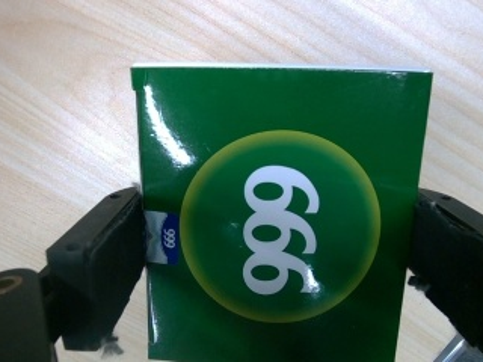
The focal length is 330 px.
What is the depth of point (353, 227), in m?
0.082
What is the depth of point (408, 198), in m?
0.080
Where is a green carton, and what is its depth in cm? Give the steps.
Position in the image: (281, 147)
Endpoints: (145, 212), (411, 212)
Size in pixels = 411 - 145 = 266 px
Actual size: about 6.6 cm
Distance from the camera = focal length * actual size / size in pixels = 330 * 6.6 / 266 = 8.2 cm
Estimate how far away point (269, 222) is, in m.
0.082
